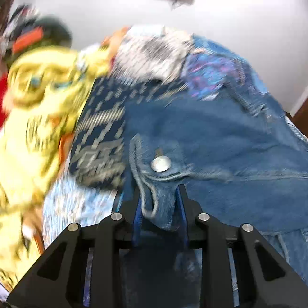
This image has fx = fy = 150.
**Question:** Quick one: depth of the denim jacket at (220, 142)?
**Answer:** 0.186 metres

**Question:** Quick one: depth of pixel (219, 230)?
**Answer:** 0.061 metres

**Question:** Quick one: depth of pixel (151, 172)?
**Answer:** 0.159 metres

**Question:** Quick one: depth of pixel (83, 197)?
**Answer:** 0.187 metres

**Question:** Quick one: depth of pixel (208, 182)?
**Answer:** 0.162 metres

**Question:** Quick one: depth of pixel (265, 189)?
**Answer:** 0.158 metres

